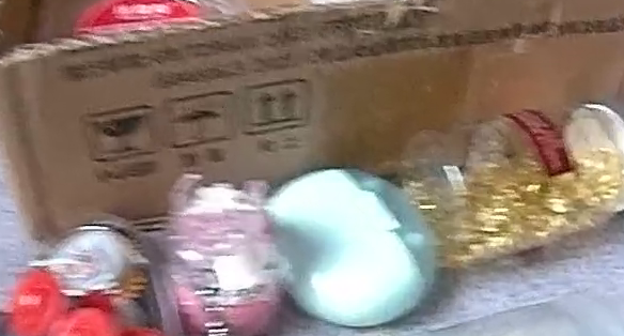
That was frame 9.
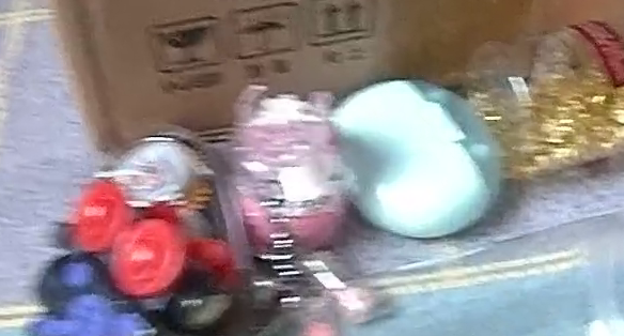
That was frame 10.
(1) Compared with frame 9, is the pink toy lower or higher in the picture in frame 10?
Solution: higher
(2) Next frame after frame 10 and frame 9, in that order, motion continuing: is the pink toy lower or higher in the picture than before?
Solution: lower
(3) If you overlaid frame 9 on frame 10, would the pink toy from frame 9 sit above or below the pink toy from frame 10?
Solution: below
